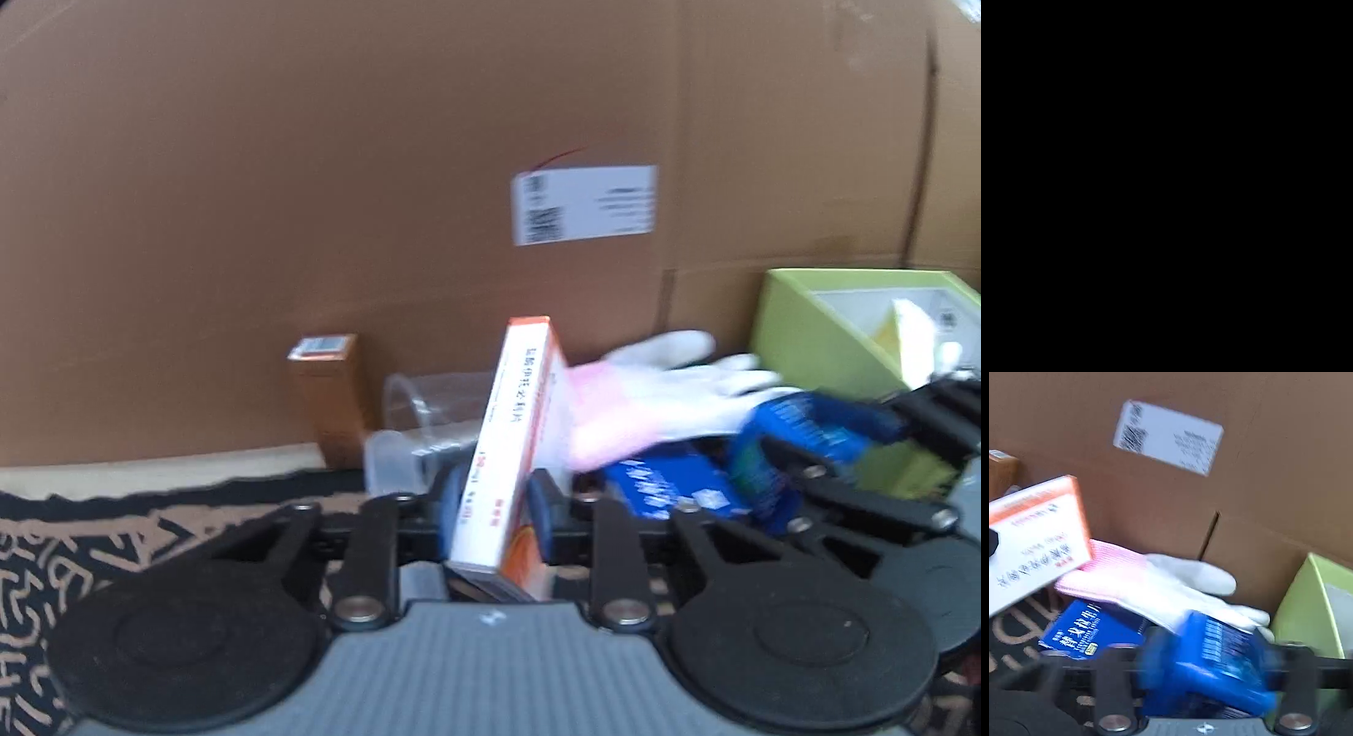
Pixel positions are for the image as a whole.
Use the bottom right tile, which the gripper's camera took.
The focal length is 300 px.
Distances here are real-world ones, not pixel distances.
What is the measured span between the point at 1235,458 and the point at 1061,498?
0.133 m

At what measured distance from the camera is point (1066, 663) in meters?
0.085

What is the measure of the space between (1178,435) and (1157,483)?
43 mm

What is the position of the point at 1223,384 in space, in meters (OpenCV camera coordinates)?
(0.037, -0.128, 0.203)

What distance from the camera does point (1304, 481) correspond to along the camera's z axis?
0.221m

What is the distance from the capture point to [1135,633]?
196 millimetres

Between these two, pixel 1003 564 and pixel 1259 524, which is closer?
pixel 1003 564

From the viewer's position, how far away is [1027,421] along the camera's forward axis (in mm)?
246

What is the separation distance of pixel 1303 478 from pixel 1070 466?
0.197 meters

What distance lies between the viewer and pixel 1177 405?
0.218 metres

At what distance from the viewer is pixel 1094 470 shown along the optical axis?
25.3cm

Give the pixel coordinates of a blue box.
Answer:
(1213, 671)

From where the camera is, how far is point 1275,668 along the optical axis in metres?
0.082

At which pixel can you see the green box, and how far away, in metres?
(1315, 593), 0.185 metres

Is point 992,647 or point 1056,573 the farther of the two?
point 1056,573

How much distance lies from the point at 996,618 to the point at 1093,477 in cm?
14.1

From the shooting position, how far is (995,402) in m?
0.245

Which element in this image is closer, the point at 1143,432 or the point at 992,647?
the point at 992,647

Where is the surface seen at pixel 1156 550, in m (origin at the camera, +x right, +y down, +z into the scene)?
(-0.013, -0.003, 0.271)
